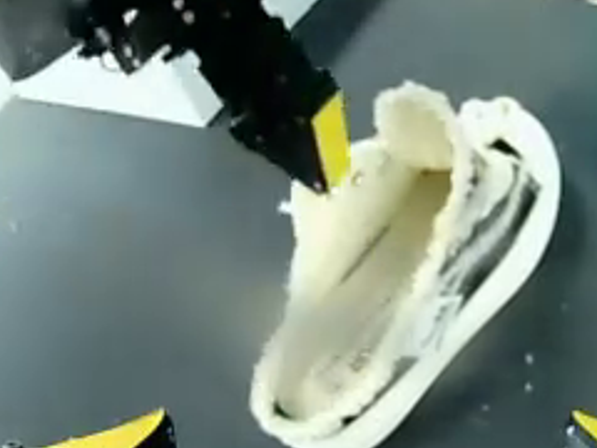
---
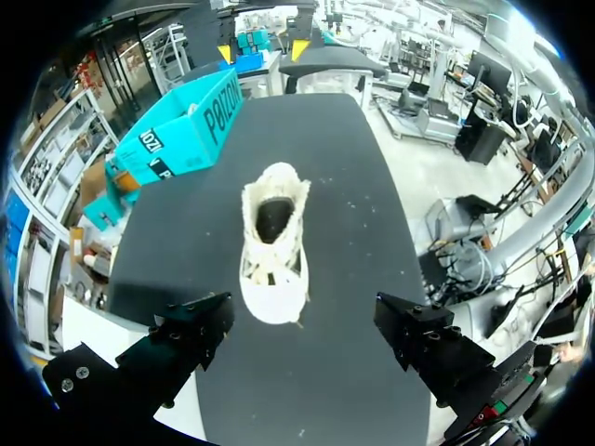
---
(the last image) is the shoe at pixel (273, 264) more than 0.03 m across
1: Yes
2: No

1

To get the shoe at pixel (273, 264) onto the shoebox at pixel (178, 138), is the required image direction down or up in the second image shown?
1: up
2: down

1

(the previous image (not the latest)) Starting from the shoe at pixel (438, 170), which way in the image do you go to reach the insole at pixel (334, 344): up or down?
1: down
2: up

1

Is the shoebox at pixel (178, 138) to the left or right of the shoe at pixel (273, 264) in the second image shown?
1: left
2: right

1

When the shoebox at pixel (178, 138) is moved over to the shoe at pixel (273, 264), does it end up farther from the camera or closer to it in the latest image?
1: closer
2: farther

1

